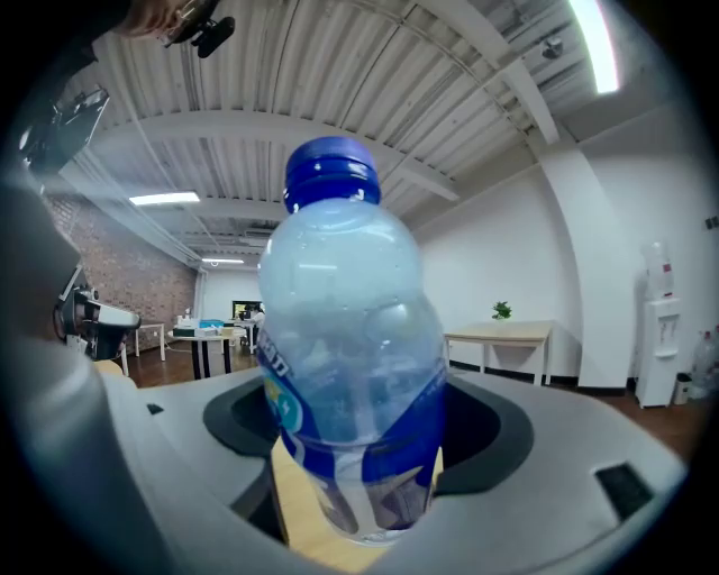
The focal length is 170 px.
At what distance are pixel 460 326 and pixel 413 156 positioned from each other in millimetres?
2466

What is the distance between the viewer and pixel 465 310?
2.27 metres

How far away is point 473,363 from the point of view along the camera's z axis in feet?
6.80

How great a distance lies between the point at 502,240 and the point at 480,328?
1.18 m

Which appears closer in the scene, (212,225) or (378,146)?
(378,146)

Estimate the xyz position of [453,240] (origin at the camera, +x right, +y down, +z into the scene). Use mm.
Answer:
(1438, -687, 2447)

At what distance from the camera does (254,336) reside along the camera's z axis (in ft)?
11.29

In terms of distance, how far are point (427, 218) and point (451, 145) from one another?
4.425ft

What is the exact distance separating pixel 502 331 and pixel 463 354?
48.50 inches

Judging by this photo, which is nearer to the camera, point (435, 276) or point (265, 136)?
point (265, 136)

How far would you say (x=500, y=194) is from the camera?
171.4 centimetres

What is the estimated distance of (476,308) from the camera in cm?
211.0

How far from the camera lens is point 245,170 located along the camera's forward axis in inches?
70.90

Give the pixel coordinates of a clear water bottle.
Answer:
(349, 349)

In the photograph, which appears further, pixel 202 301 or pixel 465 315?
pixel 202 301

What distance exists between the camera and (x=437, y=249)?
273.1 cm

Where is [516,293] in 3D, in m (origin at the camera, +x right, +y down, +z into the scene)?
(1.861, 0.108, 1.640)

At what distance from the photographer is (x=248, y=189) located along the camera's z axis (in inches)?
86.09
